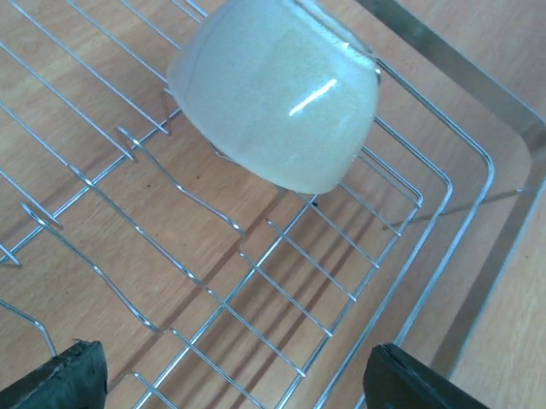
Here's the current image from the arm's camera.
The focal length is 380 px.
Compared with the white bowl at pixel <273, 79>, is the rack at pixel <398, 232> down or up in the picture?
Down.
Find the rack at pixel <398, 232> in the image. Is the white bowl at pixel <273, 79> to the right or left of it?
Left.
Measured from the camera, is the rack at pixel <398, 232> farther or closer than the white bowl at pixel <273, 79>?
Farther.
